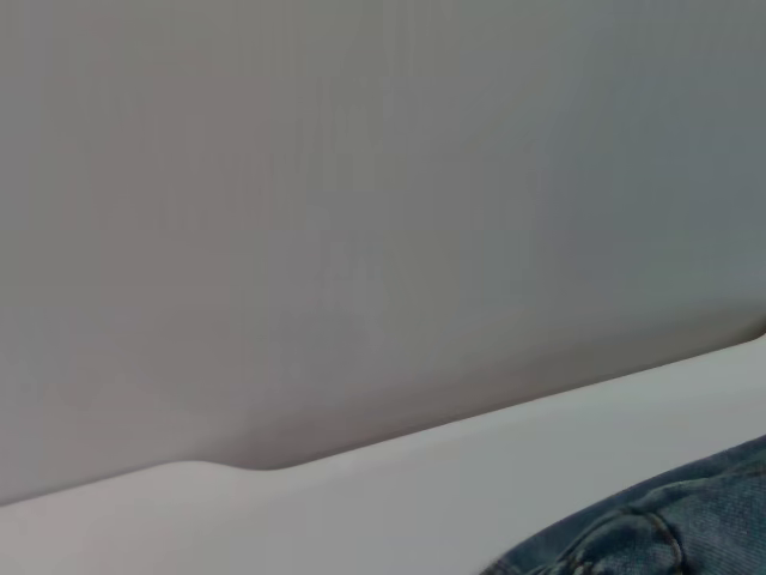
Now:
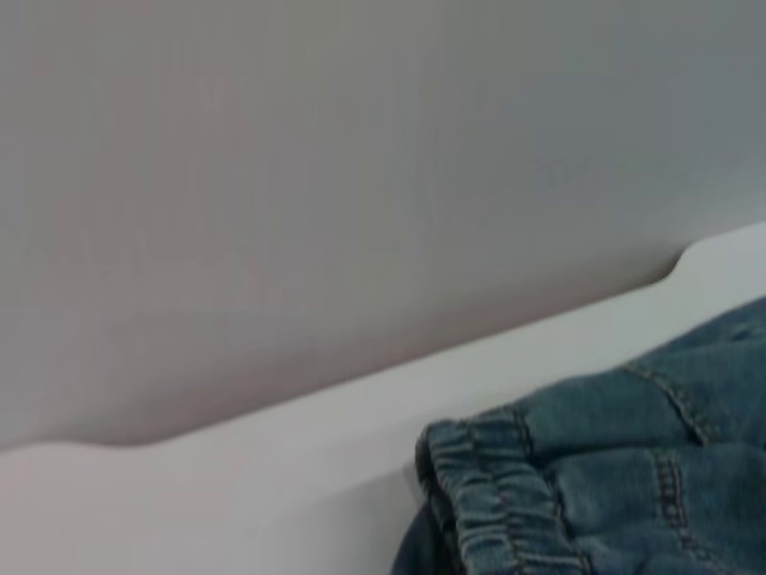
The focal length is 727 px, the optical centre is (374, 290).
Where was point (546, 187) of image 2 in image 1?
[647, 250]
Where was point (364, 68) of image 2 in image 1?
[493, 146]
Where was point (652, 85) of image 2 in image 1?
[755, 160]
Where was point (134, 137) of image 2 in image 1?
[293, 204]
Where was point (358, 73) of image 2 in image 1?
[487, 150]
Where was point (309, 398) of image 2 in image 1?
[417, 436]
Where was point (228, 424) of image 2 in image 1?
[345, 456]
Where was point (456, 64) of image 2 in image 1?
[575, 141]
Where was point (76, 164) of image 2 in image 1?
[243, 227]
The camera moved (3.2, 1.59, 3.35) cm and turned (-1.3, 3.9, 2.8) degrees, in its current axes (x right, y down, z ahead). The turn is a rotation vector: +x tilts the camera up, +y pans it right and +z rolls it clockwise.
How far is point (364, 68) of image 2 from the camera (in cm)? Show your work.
Match in image 1: (493, 146)
Lens distortion: small
Corrected for the turn = (493, 146) rotated by (1.3, -3.9, -2.8) degrees = (436, 126)
Disparity in x = 436 - 364 = 72 px
Pixels from centre = 436 - 374 = 62 px
Depth = (focal length * move right - pixels from centre * move ahead) / disparity = (727 * 3.2 - 62 * 3.35) / 72 = (2326.4 - 207.7) / 72 = 2118.7 / 72 = 29.4 cm
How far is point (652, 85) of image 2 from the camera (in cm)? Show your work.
Match in image 1: (755, 160)
Lens distortion: small
Corrected for the turn = (755, 160) rotated by (1.3, -3.9, -2.8) degrees = (689, 131)
Disparity in y = 131 - 85 = 46 px
Pixels from centre = 131 - 290 = -159 px
Depth = (focal length * move down - pixels from centre * move ahead) / disparity = (727 * 1.59 - (-159) * 3.35) / 46 = (1155.93 - (-532.65)) / 46 = 1688.58 / 46 = 36.7 cm
